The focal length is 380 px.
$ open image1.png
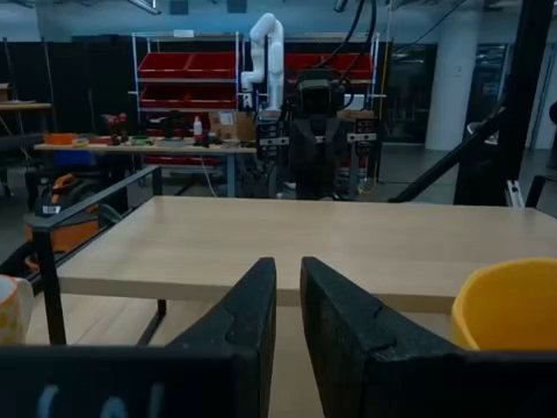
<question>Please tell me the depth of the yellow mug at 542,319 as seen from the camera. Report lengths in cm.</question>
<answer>Approx. 16.4 cm.</answer>
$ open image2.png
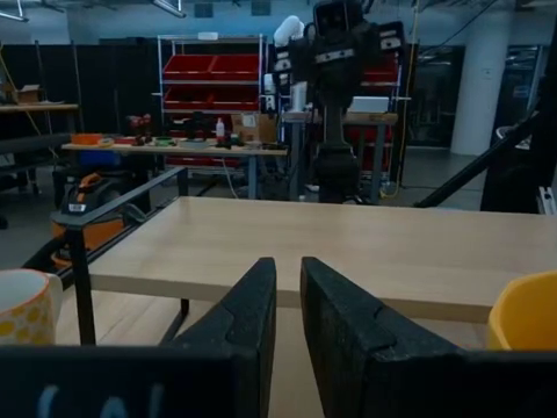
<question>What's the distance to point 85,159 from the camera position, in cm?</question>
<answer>Approx. 325.7 cm.</answer>
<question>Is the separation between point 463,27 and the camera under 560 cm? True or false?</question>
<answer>True.</answer>
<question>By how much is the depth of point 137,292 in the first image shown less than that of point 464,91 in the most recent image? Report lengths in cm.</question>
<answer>414.2 cm.</answer>
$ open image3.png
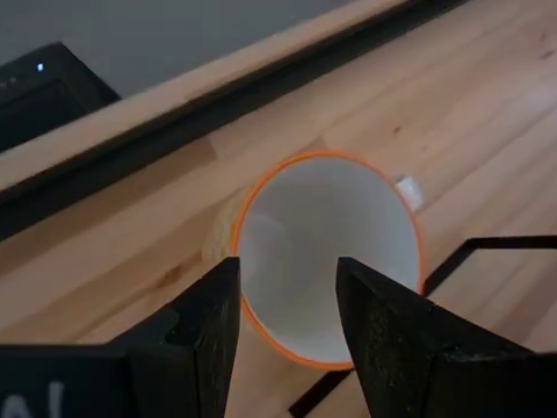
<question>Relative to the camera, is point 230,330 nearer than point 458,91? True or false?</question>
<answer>True.</answer>
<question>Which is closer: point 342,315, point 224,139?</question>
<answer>Point 342,315.</answer>
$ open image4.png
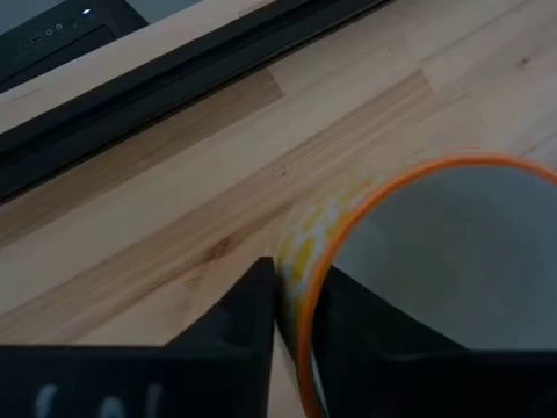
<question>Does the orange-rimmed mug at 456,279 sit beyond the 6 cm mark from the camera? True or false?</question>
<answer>True.</answer>
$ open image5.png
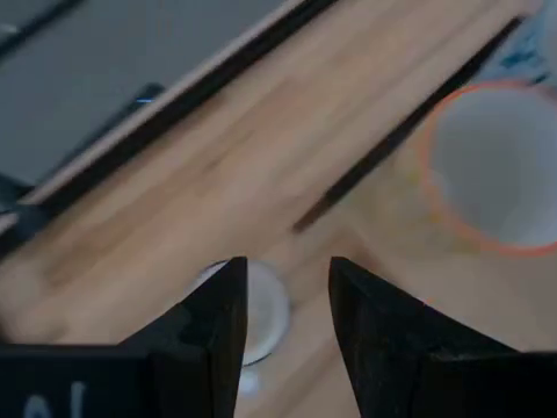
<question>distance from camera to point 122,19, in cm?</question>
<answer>Approx. 128.2 cm.</answer>
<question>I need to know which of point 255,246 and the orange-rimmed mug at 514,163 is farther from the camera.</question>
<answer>Point 255,246.</answer>
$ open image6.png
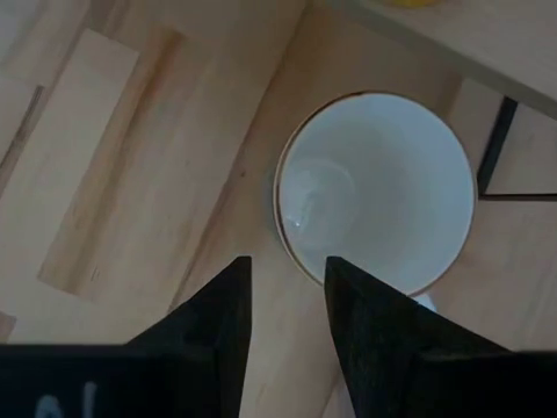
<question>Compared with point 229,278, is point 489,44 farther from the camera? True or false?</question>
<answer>True.</answer>
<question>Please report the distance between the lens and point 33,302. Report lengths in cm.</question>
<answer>Approx. 24.9 cm.</answer>
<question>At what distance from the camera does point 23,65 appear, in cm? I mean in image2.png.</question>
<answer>Approx. 435.2 cm.</answer>
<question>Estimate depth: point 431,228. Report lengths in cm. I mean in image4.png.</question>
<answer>Approx. 13.6 cm.</answer>
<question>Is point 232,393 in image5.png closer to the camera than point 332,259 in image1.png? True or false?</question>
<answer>True.</answer>
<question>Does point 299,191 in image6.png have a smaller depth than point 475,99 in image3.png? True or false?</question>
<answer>True.</answer>
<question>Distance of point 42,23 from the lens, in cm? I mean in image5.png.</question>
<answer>Approx. 125.9 cm.</answer>
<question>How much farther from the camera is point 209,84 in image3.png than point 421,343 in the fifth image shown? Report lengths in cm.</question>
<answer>17.6 cm.</answer>
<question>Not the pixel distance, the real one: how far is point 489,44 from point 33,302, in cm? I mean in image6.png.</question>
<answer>Approx. 30.3 cm.</answer>
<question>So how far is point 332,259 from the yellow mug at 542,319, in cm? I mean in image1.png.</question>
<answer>Approx. 13.0 cm.</answer>
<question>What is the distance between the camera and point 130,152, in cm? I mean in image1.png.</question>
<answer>Approx. 298.2 cm.</answer>
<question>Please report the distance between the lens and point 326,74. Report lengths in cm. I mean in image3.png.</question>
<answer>Approx. 29.2 cm.</answer>
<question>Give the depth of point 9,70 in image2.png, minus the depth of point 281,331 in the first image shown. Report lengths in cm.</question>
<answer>394.8 cm.</answer>
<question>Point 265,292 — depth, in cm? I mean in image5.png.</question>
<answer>Approx. 30.6 cm.</answer>
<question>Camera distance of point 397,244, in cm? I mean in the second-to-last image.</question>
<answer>Approx. 28.4 cm.</answer>
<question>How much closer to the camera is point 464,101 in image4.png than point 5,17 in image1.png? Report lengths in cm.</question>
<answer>412.3 cm.</answer>
